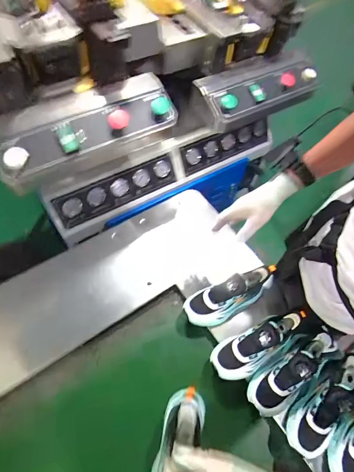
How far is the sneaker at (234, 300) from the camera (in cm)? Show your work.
Edge pixels: (184, 312), (276, 269)
True span across the line of sight ≈ 24.8 cm
Span in the image = sqrt((276 - 184)^2 + (312 - 269)^2) = 102 px
Focal length ≈ 290 px
Distance from the camera = focal length * true span / span in the image = 290 * 24.8 / 102 = 70.5 cm
